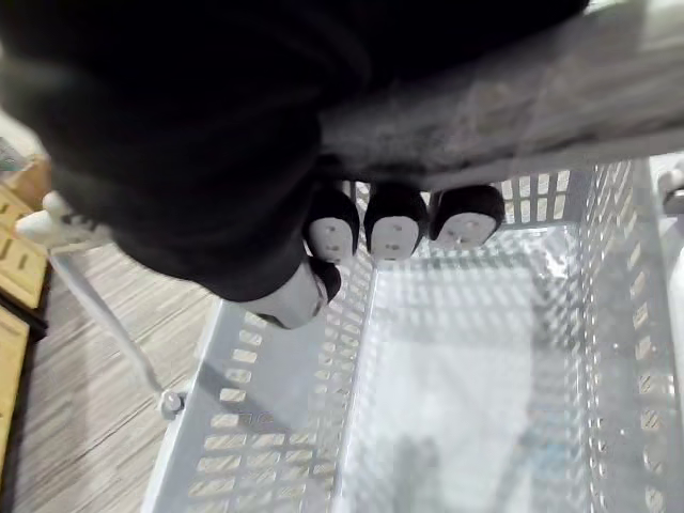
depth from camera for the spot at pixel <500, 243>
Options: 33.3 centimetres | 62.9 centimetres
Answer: 33.3 centimetres
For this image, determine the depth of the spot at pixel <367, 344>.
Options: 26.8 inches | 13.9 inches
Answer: 13.9 inches
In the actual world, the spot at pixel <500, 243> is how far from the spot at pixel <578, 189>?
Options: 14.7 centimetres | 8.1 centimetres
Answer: 8.1 centimetres
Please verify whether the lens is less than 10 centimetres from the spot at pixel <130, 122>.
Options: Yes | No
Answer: Yes
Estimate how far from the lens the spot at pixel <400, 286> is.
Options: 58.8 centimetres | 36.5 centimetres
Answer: 36.5 centimetres
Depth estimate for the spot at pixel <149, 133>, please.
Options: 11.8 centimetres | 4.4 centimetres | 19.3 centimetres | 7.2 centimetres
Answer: 4.4 centimetres
